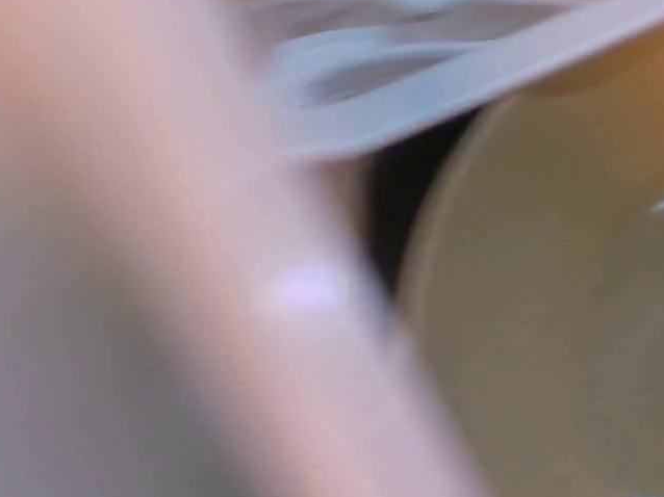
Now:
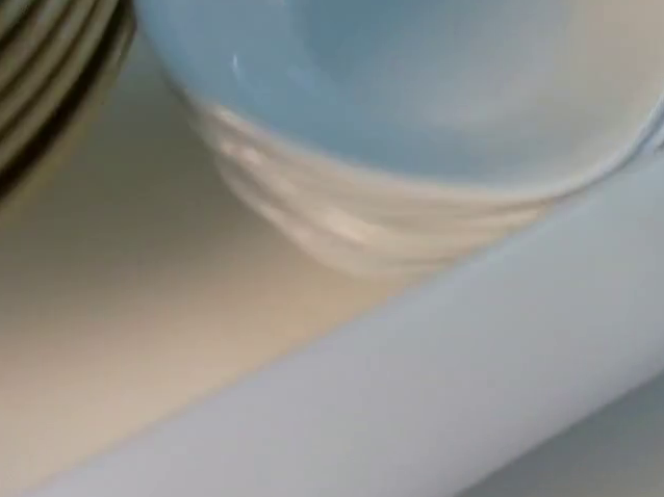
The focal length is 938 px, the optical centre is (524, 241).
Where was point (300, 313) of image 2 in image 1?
out of view
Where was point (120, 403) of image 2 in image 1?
out of view
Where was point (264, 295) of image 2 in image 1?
out of view
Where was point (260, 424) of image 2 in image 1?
out of view
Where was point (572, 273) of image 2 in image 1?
out of view
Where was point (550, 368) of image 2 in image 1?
out of view
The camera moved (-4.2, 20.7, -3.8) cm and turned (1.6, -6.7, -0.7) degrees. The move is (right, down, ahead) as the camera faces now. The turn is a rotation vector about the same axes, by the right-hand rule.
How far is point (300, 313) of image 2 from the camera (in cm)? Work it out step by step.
Match in image 1: out of view, so can't triangulate
Depth ≈ 28.7 cm
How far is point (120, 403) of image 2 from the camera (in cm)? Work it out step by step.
Match in image 1: out of view, so can't triangulate
Depth ≈ 27.2 cm
